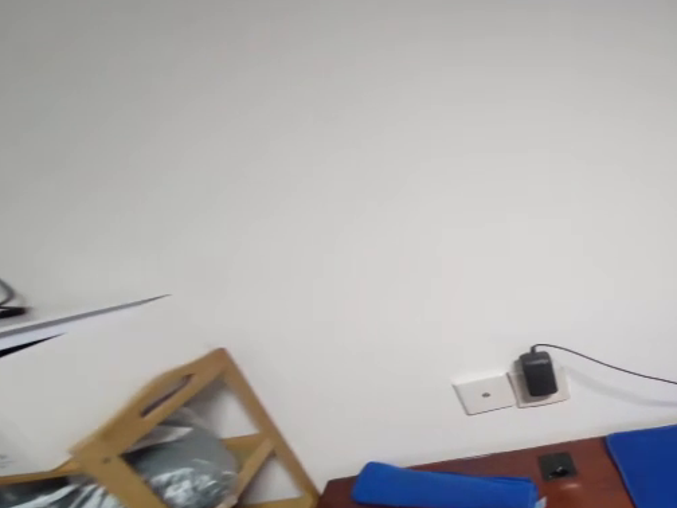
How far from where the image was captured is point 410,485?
0.607 metres

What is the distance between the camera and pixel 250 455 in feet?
2.071

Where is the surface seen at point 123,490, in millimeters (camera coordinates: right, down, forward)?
(-190, 292, 467)

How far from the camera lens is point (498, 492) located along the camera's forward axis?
1.730 feet

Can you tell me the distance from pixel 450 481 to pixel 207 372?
1.287ft

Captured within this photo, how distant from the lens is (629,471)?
0.480 meters

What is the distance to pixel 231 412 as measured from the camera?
74.6 centimetres

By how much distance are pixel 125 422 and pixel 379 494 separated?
372 millimetres

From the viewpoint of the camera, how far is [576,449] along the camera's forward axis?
594 millimetres

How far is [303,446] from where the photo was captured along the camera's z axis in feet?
4.140

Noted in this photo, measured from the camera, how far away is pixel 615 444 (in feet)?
1.800

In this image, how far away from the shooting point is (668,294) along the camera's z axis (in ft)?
3.254

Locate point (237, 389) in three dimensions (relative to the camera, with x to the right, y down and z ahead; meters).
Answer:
(-0.132, 0.248, 0.664)

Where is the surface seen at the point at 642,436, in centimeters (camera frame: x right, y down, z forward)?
(46.9, 39.1, 54.3)
